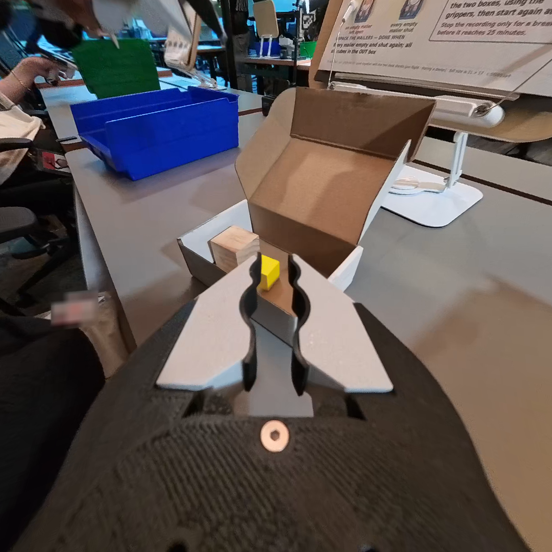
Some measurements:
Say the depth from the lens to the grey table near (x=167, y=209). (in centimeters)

That's 38.2 cm.

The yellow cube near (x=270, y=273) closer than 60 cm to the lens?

Yes

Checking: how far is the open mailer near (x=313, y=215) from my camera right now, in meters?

Its depth is about 0.251 m.

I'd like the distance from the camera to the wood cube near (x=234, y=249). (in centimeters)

That's 23.7 cm.

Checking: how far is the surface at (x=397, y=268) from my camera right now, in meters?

The depth is 0.277 m.

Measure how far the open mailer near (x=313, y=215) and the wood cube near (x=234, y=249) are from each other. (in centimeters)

9.3 cm

